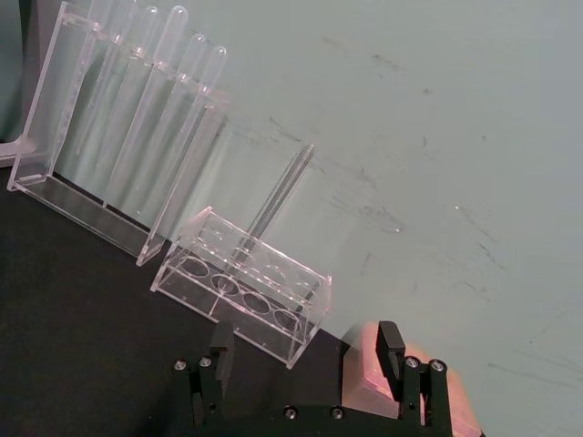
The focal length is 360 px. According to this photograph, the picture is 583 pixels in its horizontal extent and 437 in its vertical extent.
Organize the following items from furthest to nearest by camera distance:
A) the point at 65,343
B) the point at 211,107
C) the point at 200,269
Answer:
the point at 200,269 → the point at 211,107 → the point at 65,343

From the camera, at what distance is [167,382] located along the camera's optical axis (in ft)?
0.873

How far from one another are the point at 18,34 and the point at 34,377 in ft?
1.195

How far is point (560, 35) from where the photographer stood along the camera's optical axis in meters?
0.311

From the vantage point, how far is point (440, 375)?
0.135 metres

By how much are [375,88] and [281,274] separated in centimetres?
22.1

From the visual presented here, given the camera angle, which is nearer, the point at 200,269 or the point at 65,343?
the point at 65,343

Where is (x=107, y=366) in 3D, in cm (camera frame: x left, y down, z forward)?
(12.8, 10.5, 25.1)

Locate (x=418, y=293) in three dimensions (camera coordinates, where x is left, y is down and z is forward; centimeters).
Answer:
(-14.5, 8.4, 40.1)

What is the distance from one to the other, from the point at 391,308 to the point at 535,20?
12.19 inches

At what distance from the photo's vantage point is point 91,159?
1.347 feet

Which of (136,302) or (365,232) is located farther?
(365,232)

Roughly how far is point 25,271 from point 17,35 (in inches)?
10.76

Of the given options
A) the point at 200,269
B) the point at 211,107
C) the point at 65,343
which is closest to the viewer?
the point at 65,343

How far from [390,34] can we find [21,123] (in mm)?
422

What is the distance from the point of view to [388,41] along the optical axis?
0.333 m

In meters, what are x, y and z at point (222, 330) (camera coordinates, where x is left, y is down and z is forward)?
(0.029, 0.049, 0.157)

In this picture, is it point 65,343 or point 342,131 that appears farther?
point 342,131

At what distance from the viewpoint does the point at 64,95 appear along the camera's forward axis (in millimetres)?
351

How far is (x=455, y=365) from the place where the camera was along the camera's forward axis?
42.0cm

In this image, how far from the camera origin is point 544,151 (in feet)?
1.112

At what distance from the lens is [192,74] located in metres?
0.326

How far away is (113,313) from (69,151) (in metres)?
0.223
